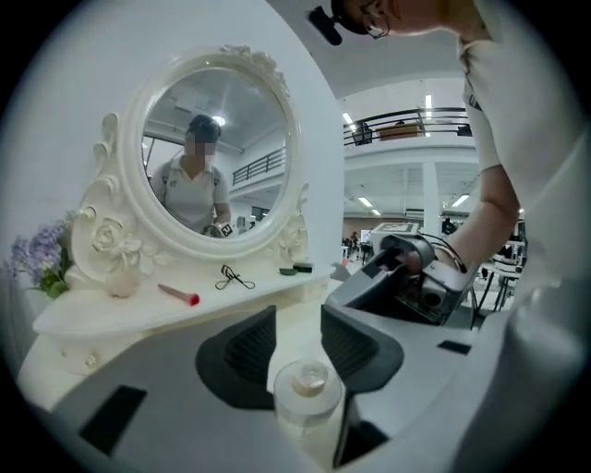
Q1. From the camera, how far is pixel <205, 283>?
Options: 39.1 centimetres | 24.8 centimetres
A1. 24.8 centimetres

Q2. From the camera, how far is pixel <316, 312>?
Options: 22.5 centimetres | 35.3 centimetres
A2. 35.3 centimetres

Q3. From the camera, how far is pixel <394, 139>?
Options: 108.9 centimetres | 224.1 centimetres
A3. 224.1 centimetres

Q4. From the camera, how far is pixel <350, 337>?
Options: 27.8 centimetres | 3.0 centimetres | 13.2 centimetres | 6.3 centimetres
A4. 6.3 centimetres

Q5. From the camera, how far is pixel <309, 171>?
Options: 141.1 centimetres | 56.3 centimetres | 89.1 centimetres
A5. 56.3 centimetres

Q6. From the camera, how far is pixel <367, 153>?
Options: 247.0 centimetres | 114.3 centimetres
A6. 247.0 centimetres

